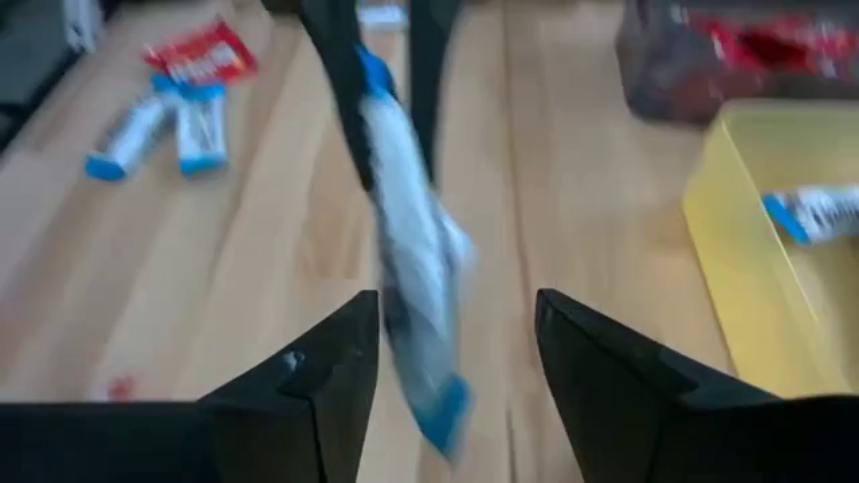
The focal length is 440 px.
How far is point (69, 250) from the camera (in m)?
0.272
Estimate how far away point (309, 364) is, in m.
0.068
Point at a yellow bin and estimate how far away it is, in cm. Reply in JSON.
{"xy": [783, 145], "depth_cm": 26.6}
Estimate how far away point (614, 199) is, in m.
0.293
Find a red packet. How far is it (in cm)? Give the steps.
Location: (207, 59)
Edges: (167, 73), (243, 43)
Size in pixels = √((243 - 167)² + (73 - 43)²) = 82 px
Actual size ≈ 6.9 cm
Depth = focal length · actual size / size in pixels = 440 · 6.9 / 82 = 37.0 cm
